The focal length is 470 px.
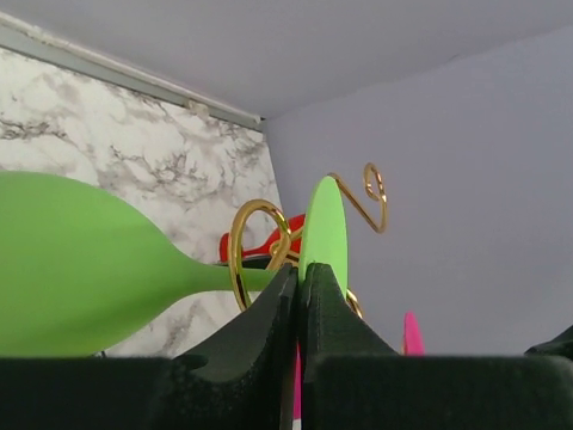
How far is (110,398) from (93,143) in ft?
1.750

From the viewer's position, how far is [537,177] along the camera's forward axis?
0.815 m

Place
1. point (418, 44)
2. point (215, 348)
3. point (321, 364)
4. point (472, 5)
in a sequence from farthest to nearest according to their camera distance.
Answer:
point (418, 44) > point (472, 5) > point (215, 348) > point (321, 364)

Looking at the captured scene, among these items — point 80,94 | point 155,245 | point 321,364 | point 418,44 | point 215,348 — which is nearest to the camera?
point 321,364

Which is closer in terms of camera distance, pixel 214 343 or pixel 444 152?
pixel 214 343

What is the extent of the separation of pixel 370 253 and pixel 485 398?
92.9cm

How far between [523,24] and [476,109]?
0.535 ft

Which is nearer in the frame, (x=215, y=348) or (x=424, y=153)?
(x=215, y=348)

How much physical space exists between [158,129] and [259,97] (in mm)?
282

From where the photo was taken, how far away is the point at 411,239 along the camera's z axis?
35.86 inches

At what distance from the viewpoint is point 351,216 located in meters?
0.957

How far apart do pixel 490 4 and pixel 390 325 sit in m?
0.604

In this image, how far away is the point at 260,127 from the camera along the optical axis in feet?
3.268

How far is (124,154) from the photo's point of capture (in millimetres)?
564

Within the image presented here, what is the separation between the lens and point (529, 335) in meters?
0.826

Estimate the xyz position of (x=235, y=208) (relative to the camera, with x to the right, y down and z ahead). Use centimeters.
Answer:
(-8.2, -1.1, 78.4)

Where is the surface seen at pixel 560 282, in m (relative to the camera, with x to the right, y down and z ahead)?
(0.495, 0.122, 0.803)

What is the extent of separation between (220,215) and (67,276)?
1.882 feet

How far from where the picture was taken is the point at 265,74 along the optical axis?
0.764 metres

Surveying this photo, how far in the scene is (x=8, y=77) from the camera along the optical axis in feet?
1.458

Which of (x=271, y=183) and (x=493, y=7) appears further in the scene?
(x=271, y=183)

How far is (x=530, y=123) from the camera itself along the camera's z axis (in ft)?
2.687

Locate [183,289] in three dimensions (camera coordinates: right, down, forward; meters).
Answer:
(-0.038, 0.028, 0.180)
